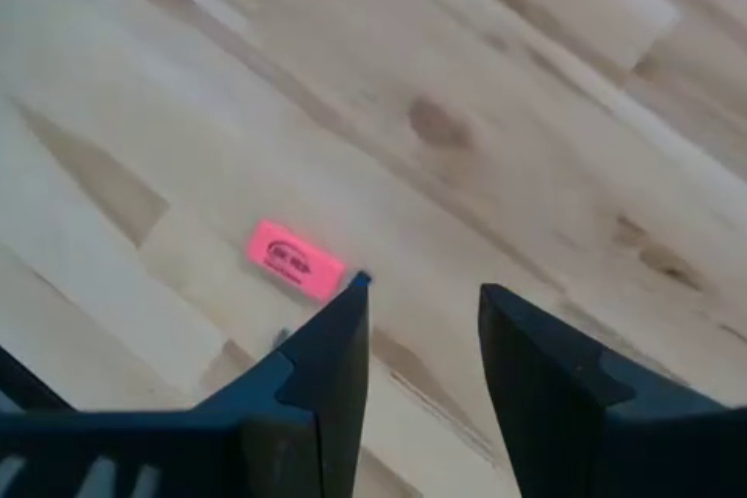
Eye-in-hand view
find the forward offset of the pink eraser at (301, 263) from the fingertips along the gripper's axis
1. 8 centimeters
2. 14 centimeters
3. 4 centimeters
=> 2
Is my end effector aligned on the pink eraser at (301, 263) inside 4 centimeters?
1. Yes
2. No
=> 2
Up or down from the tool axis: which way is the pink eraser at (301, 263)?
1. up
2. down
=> 2
